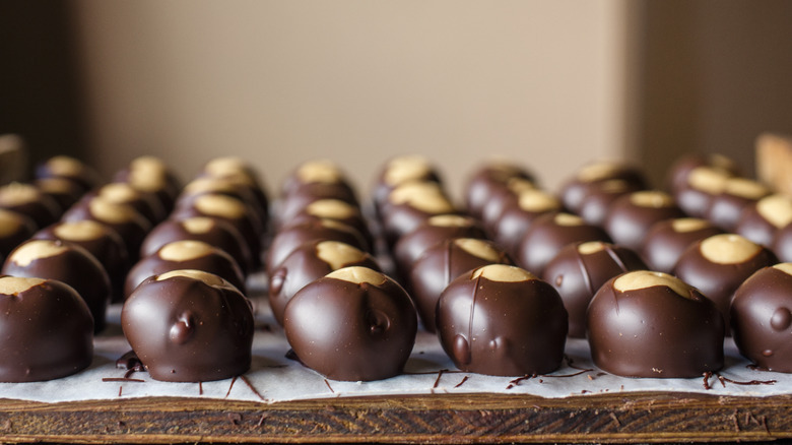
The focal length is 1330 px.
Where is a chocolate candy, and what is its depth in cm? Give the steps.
Location: (502, 322)
Endpoints: (438, 307), (565, 337)
Size in the image = sqrt((565 - 438)**2 + (337 - 307)**2) = 130 px
True size ~ 3.0 cm
Depth = focal length * true size / size in the image = 1330 * 3.0 / 130 = 30.7 cm
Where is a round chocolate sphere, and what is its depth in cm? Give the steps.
Location: (654, 327)
Endpoints: (588, 314), (722, 341)
Size in the image = sqrt((722 - 588)**2 + (341 - 314)**2) = 137 px
True size ~ 3.1 cm
Depth = focal length * true size / size in the image = 1330 * 3.1 / 137 = 30.1 cm
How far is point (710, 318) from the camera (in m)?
0.30
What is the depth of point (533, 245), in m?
0.38
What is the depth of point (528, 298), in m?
0.31
